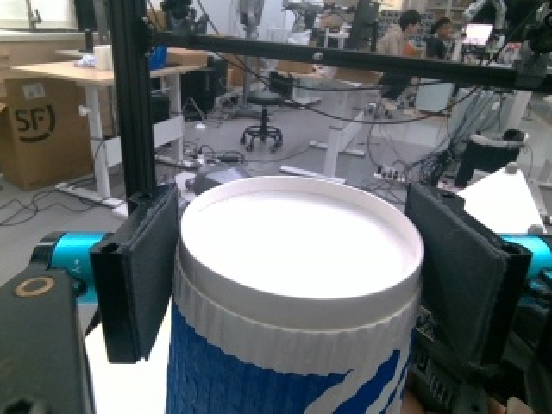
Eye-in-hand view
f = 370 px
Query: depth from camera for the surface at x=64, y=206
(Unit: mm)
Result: 2027 mm
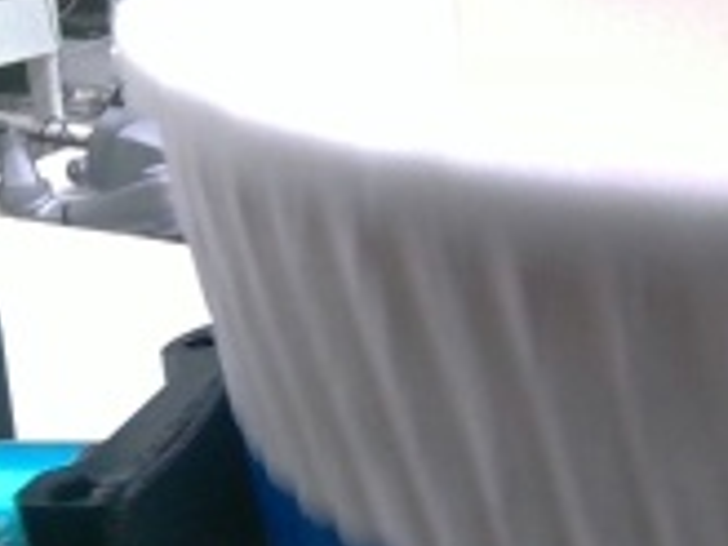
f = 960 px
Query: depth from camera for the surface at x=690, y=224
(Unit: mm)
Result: 40 mm
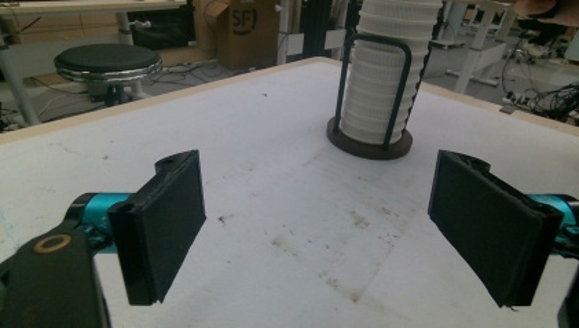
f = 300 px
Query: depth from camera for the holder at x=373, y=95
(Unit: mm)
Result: 317 mm
